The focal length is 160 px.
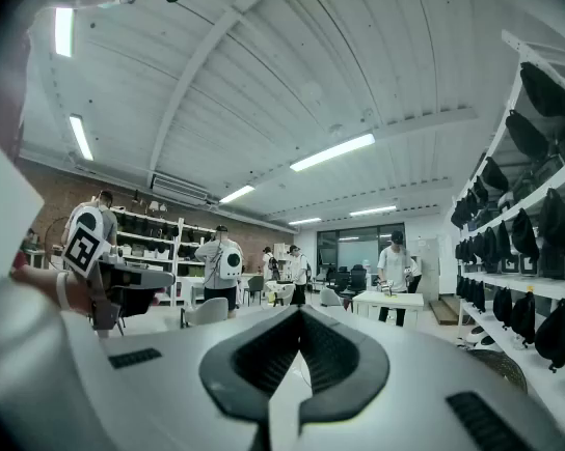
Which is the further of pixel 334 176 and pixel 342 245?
pixel 342 245

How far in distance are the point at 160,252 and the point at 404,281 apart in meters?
4.563

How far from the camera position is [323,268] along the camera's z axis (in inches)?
213.87

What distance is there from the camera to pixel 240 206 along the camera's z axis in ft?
16.430

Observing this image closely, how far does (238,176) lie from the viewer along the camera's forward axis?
326.6 cm

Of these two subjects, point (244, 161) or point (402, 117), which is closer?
point (402, 117)

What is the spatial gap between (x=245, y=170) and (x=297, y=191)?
1326 mm

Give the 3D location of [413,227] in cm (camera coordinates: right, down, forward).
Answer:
(407.6, 3.9, 389.6)

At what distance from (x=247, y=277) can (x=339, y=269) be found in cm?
301.4

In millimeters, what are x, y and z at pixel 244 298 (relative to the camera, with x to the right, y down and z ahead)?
(-1093, 2022, 4127)

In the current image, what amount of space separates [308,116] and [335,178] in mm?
1589

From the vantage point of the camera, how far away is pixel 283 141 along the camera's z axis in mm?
2186

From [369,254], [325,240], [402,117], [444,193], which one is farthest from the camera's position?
[325,240]

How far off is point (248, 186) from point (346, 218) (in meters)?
3.653

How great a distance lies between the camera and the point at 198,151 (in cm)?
247.6

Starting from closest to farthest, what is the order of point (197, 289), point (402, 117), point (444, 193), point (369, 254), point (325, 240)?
point (402, 117), point (197, 289), point (444, 193), point (369, 254), point (325, 240)

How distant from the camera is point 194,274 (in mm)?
3332

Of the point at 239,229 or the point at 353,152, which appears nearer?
the point at 353,152

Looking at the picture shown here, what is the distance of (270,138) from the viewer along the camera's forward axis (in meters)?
2.143

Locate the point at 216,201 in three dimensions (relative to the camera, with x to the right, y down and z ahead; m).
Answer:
(-1.814, -0.655, 4.182)

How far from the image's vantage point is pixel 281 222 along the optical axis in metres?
5.640

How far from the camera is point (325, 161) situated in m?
2.510

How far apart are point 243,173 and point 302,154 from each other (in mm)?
1325
